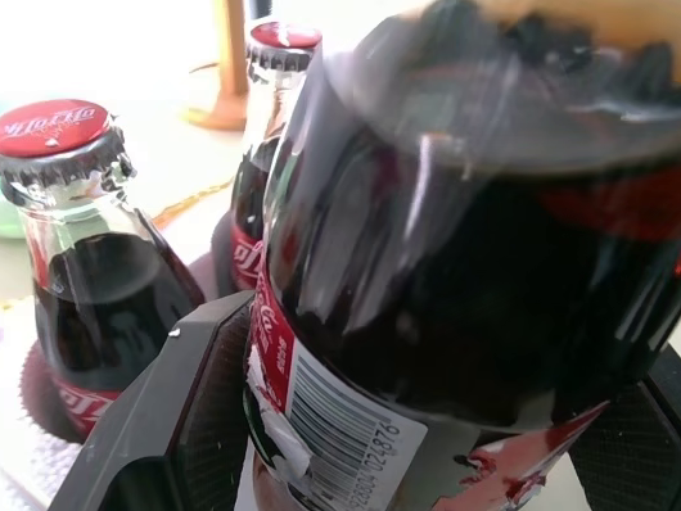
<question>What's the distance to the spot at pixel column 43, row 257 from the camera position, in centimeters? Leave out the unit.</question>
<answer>14.2</answer>
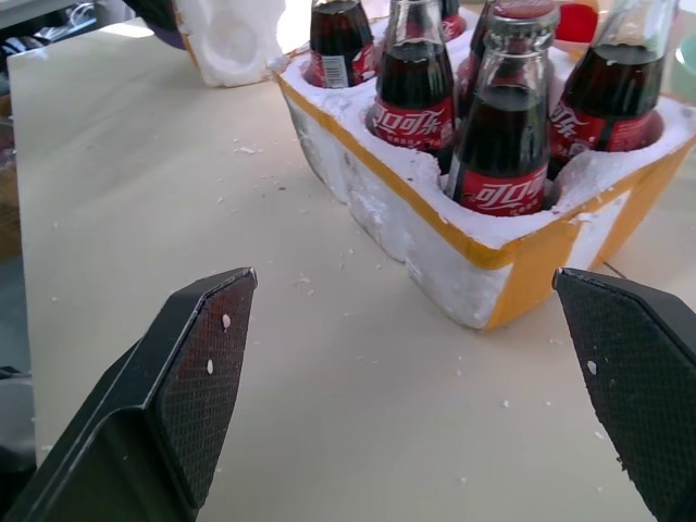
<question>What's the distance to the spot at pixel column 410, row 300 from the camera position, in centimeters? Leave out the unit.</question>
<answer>30.6</answer>
